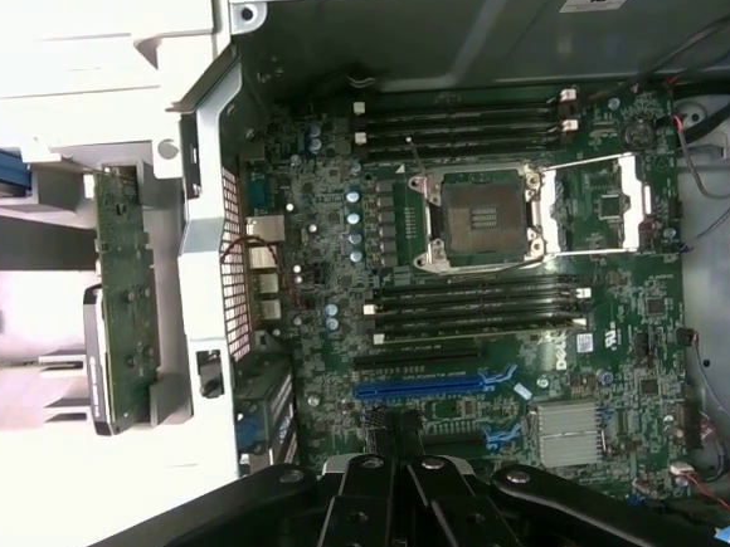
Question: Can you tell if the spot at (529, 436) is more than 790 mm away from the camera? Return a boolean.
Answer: false

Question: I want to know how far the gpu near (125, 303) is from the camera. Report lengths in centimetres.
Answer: roughly 30.6 cm

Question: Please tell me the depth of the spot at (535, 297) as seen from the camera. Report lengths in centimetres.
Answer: roughly 35.0 cm

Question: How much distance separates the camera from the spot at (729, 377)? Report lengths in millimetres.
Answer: roughly 371 mm

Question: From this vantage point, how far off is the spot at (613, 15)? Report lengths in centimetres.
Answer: roughly 25.8 cm

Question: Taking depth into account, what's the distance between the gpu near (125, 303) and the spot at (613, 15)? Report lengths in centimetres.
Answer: roughly 32.2 cm

